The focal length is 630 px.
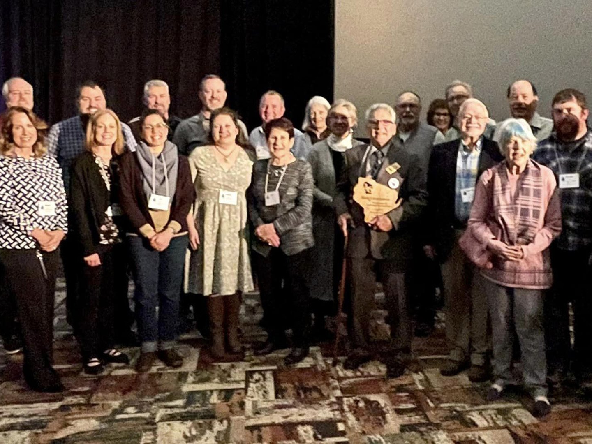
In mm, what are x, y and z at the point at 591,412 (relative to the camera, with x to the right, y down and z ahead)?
(1373, 886, 2878)

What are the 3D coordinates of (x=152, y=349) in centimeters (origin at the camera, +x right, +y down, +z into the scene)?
(-81, 72, 359)

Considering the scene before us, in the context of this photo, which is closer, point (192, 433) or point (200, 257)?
point (192, 433)

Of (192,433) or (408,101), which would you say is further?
(408,101)

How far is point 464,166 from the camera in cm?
319

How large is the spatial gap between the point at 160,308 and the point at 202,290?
0.84ft

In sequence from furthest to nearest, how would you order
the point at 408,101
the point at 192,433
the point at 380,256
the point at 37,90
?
1. the point at 37,90
2. the point at 408,101
3. the point at 380,256
4. the point at 192,433

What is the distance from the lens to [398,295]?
335 cm

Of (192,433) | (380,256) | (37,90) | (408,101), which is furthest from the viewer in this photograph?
(37,90)

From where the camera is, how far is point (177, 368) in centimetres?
352

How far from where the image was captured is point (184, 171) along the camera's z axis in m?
3.38

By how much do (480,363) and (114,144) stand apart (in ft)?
7.41

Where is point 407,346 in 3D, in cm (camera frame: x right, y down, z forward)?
(61, 68, 342)

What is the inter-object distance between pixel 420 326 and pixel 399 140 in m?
1.23

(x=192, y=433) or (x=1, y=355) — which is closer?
(x=192, y=433)

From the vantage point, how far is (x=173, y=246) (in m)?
3.42

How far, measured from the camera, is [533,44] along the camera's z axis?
5250 mm

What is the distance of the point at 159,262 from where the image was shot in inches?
136

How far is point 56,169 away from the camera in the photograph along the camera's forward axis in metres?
3.11

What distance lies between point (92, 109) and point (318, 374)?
6.71ft

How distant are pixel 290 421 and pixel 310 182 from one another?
1.30m

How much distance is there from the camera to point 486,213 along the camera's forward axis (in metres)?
2.95

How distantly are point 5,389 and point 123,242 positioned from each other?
37.3 inches
